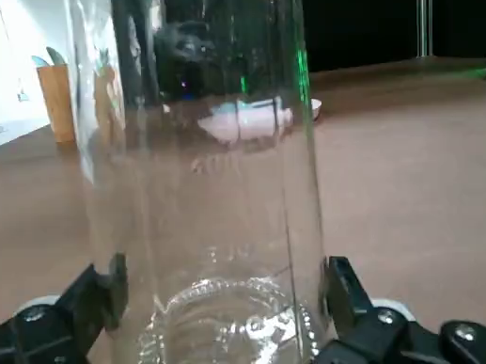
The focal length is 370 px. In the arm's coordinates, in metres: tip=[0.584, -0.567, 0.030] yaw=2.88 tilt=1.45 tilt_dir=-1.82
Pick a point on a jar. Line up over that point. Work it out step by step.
Jar: pixel (190, 128)
Going straight down, the gripper lands at: (235, 320)
Offset right in the image: about 0.001 m
Offset up in the image: about -0.026 m (measured parallel to the ground, though from here the point appears above the landing spot)
Image right, in the arm's axes = (cos(yaw), sin(yaw)) = (cos(2.88), sin(2.88)) = (-0.966, 0.259)
Image up, in the arm's axes = (-sin(yaw), cos(yaw)) = (-0.259, -0.966)
Move = offset right * image right + offset up * image up = 0.001 * (-0.966, 0.259) + (-0.026) * (-0.259, -0.966) = (0.006, 0.025) m
Goal = tip + move = (0.584, -0.567) + (0.006, 0.025) = (0.590, -0.542) m
Distance to move = sqrt(0.006^2 + 0.025^2) = 0.026 m
Lined up before the move (within 0.02 m)? 0.026 >= 0.02, so no
